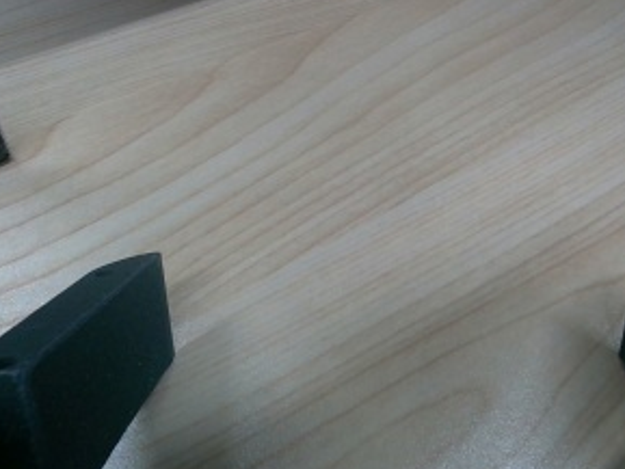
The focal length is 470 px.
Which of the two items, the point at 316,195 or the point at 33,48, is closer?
the point at 316,195

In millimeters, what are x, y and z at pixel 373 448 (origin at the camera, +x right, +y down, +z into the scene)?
(15, 54, 116)

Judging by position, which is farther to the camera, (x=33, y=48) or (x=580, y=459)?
(x=33, y=48)

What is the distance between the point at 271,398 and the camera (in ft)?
0.408

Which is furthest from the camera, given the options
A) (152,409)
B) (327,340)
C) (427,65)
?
(427,65)

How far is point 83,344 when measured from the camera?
7.0 centimetres

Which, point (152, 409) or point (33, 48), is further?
point (33, 48)

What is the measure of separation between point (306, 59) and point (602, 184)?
0.418 ft

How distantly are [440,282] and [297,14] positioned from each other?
0.485 feet

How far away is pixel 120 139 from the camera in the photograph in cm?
17.6

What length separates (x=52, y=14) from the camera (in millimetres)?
223

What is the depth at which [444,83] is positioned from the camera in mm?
190

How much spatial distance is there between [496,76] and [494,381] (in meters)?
0.130

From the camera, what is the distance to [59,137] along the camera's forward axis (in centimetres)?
17.7

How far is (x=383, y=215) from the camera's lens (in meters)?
0.155

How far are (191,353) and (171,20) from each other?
0.157m

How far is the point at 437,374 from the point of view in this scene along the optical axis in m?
0.126

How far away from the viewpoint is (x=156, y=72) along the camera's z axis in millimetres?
197

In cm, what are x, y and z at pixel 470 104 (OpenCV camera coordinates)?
(6.3, -5.2, 18.3)

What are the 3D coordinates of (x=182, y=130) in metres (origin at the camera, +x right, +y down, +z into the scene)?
(-0.047, -0.038, 0.178)

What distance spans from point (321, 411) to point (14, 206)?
0.119 meters

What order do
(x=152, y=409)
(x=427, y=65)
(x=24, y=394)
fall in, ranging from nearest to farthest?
(x=24, y=394)
(x=152, y=409)
(x=427, y=65)

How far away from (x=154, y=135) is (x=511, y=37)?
16.1 centimetres
